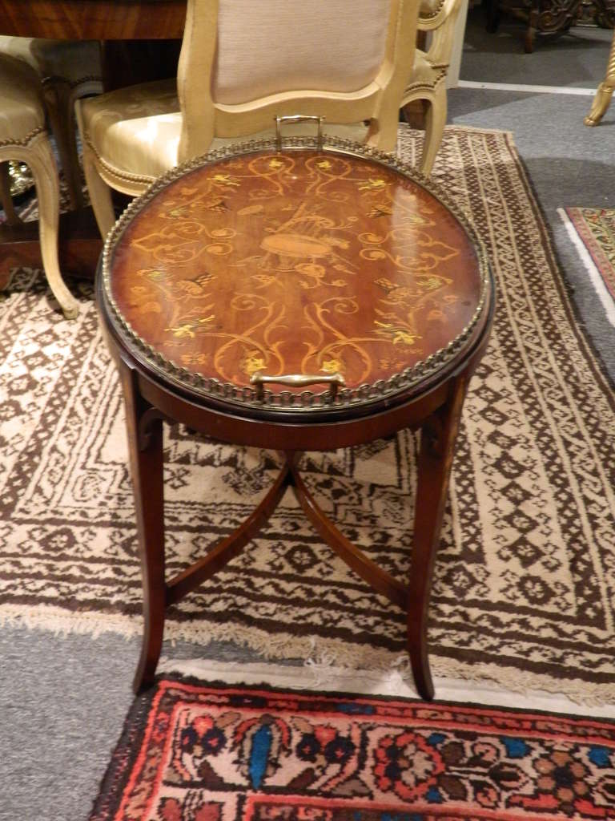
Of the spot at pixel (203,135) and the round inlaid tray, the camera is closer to the round inlaid tray.
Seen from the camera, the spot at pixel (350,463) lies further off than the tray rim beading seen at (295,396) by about 0.7 metres.
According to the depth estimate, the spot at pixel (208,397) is 1.2 metres from the camera.
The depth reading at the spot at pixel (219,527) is 1.7 metres.
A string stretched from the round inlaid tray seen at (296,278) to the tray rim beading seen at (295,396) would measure 0.2 metres.
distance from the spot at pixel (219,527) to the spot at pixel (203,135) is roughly 0.6 metres
